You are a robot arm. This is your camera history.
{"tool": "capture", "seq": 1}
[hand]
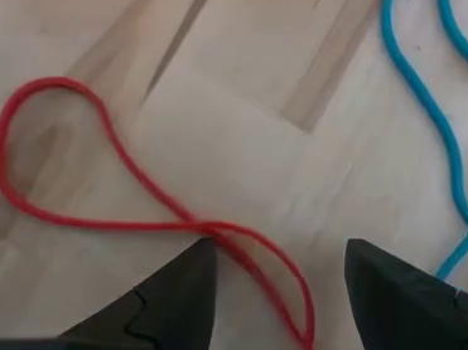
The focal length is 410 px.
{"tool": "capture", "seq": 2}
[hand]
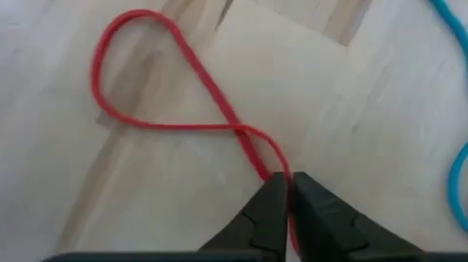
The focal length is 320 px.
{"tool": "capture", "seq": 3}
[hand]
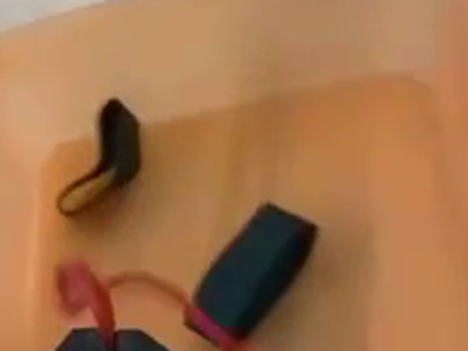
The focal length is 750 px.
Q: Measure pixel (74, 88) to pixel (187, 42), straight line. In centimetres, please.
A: 5.2 centimeters
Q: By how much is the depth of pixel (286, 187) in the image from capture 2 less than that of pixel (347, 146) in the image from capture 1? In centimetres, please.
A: 2.3 centimeters
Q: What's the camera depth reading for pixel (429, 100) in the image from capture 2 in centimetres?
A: 9.7 centimeters
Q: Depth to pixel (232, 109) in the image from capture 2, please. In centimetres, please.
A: 10.3 centimeters
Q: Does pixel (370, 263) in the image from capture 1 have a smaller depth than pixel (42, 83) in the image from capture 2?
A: yes
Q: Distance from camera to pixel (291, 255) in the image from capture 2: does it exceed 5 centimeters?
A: yes
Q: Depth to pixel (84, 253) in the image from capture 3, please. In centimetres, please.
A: 30.8 centimeters
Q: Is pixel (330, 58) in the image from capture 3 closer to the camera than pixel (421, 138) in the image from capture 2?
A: no
